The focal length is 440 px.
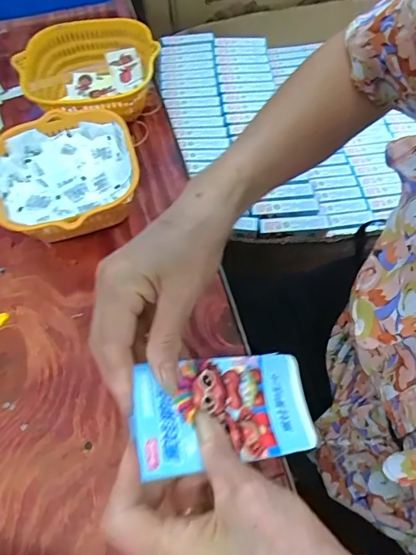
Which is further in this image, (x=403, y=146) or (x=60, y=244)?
(x=60, y=244)

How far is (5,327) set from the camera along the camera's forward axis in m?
0.417

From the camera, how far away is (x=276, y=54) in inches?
30.76

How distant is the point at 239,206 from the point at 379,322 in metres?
0.115

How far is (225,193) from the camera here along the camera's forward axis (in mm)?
291

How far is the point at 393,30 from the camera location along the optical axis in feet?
0.961

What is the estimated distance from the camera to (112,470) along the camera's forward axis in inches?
14.01

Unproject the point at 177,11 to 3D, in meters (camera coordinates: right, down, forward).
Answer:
(-0.054, -0.463, 0.738)

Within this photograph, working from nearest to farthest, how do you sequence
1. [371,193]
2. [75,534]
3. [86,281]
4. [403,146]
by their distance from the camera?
1. [403,146]
2. [75,534]
3. [86,281]
4. [371,193]

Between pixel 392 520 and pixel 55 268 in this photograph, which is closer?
pixel 392 520

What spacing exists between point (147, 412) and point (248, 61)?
63.2cm

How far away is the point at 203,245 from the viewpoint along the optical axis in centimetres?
27.9

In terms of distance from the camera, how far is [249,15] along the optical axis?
2.562ft

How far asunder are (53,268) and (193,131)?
0.324m

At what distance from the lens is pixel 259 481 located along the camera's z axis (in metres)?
0.243

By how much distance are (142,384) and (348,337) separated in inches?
8.60

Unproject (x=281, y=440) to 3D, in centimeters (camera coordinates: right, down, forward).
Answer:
(4.8, 10.5, 29.6)

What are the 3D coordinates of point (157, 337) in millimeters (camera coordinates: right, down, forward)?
(-30, 36, 273)

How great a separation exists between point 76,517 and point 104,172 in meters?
0.299

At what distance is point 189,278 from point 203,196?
56 millimetres

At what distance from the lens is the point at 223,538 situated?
0.223 metres

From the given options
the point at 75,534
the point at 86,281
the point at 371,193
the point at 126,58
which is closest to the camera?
the point at 75,534

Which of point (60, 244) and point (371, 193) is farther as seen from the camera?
point (371, 193)
